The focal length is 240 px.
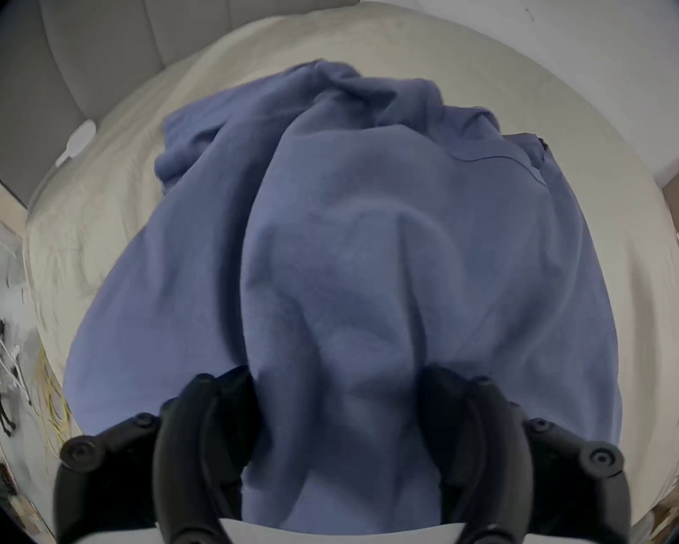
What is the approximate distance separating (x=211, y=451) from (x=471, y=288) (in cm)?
16.5

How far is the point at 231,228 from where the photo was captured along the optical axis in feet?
0.464

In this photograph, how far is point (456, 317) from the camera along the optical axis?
0.431 ft

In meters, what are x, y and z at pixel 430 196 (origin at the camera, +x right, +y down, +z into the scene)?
(0.062, -0.052, 0.153)

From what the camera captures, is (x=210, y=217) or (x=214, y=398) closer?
(x=214, y=398)

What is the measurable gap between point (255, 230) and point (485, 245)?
0.151 metres

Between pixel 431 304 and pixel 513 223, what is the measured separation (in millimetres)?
97

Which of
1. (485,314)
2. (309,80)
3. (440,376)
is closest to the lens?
(440,376)

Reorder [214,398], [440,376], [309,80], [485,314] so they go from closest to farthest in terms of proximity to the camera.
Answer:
1. [214,398]
2. [440,376]
3. [485,314]
4. [309,80]

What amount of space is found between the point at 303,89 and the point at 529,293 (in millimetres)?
261

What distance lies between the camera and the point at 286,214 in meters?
0.127

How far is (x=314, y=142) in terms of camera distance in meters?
0.143

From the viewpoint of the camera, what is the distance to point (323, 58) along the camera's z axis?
205 millimetres

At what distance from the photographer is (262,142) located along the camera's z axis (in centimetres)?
15.4

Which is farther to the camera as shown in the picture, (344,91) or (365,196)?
(344,91)

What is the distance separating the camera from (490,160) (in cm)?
16.5

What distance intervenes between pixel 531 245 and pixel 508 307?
0.182ft

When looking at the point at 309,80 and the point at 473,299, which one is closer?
the point at 473,299

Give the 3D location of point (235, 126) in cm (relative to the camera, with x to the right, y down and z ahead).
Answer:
(-7.8, -10.6, 14.6)

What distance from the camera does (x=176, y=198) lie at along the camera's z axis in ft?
0.449

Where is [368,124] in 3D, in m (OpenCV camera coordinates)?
(0.025, -0.131, 0.187)

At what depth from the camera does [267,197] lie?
0.433 feet

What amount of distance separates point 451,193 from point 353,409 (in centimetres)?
15.9
